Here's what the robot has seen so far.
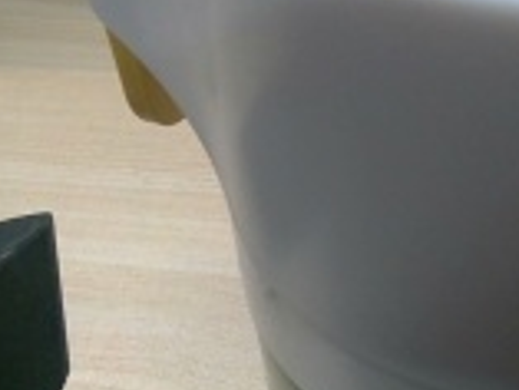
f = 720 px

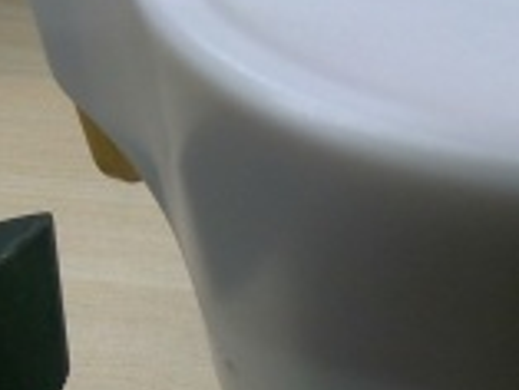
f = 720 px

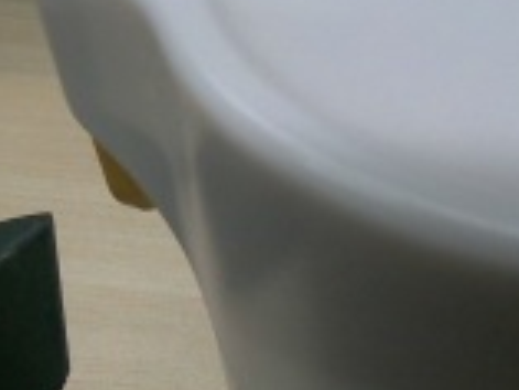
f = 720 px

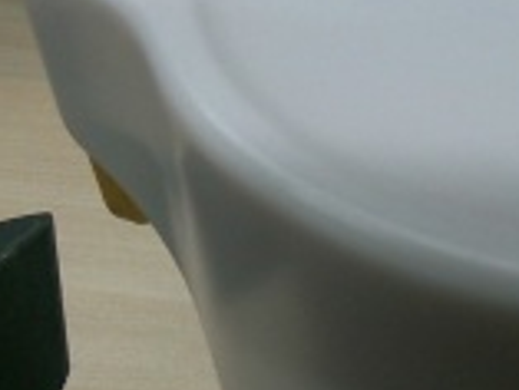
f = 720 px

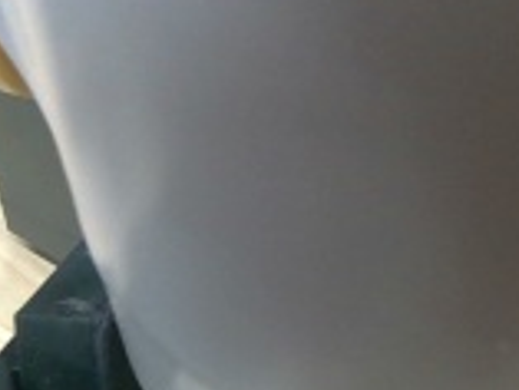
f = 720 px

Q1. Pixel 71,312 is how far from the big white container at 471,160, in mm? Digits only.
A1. 50

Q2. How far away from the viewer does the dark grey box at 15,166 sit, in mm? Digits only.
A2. 326

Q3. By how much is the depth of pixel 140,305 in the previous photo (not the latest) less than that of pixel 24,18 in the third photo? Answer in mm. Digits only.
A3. 120

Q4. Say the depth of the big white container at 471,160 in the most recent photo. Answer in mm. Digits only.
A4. 39

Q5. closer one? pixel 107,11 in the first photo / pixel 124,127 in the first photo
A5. pixel 107,11 in the first photo

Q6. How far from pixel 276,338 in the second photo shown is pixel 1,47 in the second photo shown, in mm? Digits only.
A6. 314

